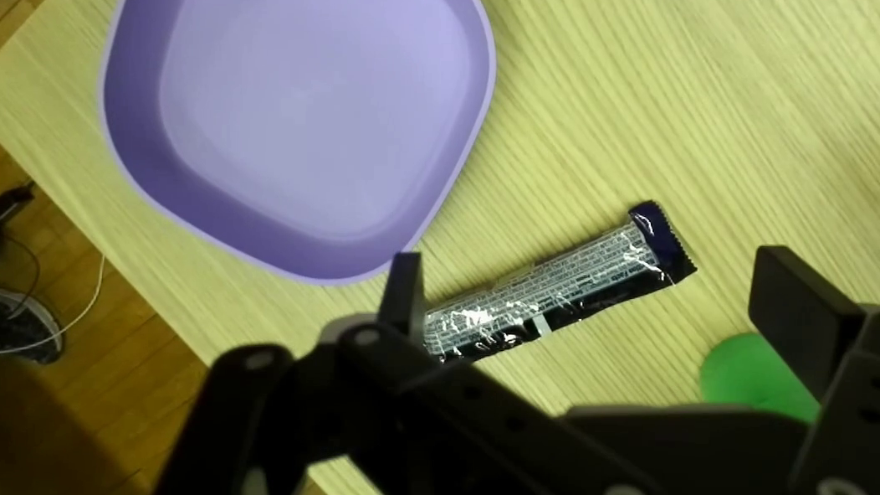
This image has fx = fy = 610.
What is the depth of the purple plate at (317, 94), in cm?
29.7
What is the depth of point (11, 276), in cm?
121.5
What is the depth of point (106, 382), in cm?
125.8
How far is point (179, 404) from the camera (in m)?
1.26
